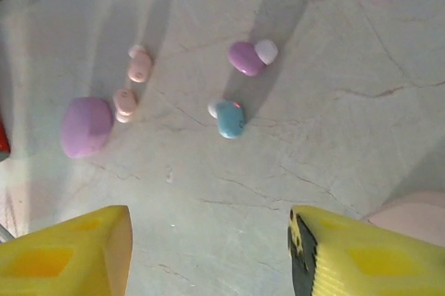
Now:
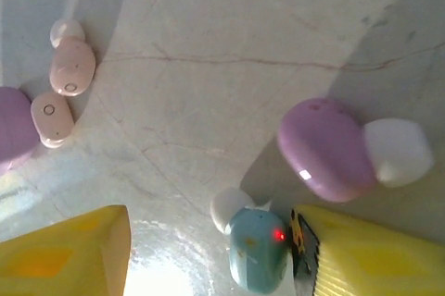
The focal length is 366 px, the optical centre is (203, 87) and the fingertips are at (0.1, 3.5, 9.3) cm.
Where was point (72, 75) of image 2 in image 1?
[141, 68]
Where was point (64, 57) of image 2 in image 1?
[136, 60]
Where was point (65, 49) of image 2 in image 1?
[137, 56]
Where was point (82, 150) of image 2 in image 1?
[139, 122]
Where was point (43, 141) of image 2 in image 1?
[118, 117]
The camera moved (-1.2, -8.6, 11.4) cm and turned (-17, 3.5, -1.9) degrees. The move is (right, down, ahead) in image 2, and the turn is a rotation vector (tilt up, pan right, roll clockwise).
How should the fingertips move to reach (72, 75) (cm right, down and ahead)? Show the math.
Match in image 1: (141, 68)
Lens distortion: small
With the camera's turn undone = (141, 68) rotated by (17, -3.5, 1.9) degrees = (115, -50)
Parallax in y = -50 - 75 = -125 px
Pixels from centre = -50 - 87 = -137 px
Depth = (focal length * move down - pixels from centre * move ahead) / parallax = (366 * (-8.6) - (-137) * 11.4) / (-125) = (-3147.6 - (-1561.8)) / (-125) = -1585.8 / (-125) = 12.7 cm
Right of the camera = (x - centre x) * depth / focal length = (72 - 203) * 12.7 / 366 = -4.5 cm
Down from the camera = (y - centre y) * depth / focal length = (75 - 87) * 12.7 / 366 = -0.4 cm
From the fingertips = (right, down, depth) - fingertips = (-4.5, -0.4, 12.7) - (0.1, 3.5, 9.3) = (-4.6, -3.9, 3.4) cm
Between the fingers? no
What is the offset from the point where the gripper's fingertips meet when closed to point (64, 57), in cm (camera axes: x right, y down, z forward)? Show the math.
Match in image 1: (136, 60)
Lens distortion: small
With the camera's turn undone = (136, 60) rotated by (17, -3.5, 1.9) degrees = (110, -59)
Parallax in y = -59 - 57 = -116 px
Pixels from centre = -59 - 87 = -146 px
Depth = (focal length * move down - pixels from centre * move ahead) / parallax = (366 * (-8.6) - (-146) * 11.4) / (-116) = (-3147.6 - (-1664.4)) / (-116) = -1483.2 / (-116) = 12.8 cm
Right of the camera = (x - centre x) * depth / focal length = (64 - 203) * 12.8 / 366 = -4.9 cm
Down from the camera = (y - centre y) * depth / focal length = (57 - 87) * 12.8 / 366 = -1.0 cm
From the fingertips = (right, down, depth) - fingertips = (-4.9, -1.0, 12.8) - (0.1, 3.5, 9.3) = (-5.0, -4.5, 3.5) cm
Between the fingers? no
